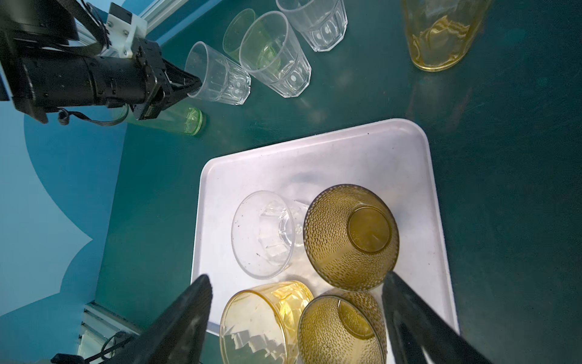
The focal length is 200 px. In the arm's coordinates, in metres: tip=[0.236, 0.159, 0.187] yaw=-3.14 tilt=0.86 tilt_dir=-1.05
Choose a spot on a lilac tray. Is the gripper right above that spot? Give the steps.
Lilac tray: pixel (346, 157)
Going straight down, the gripper lands at: (360, 257)
Gap right in the picture ≈ -0.015 m
Gap up in the picture ≈ 0.115 m
Picture right, in the arm's axes = (cos(yaw), sin(yaw)) = (cos(-3.14), sin(-3.14)) = (-1.000, -0.002)
Picture up, in the arm's axes = (-sin(yaw), cos(yaw)) = (0.002, -1.000)
Move = gap right × picture right + gap up × picture up = -0.015 × (-1.000, -0.002) + 0.115 × (0.002, -1.000) = (0.015, -0.115) m
New position = tip + move = (0.236, 0.159) + (0.015, -0.115) = (0.251, 0.044) m
Length of the move = √(0.015² + (-0.115)²) = 0.116 m
Lined up (within 0.02 m)? 0.116 ≥ 0.02, so no
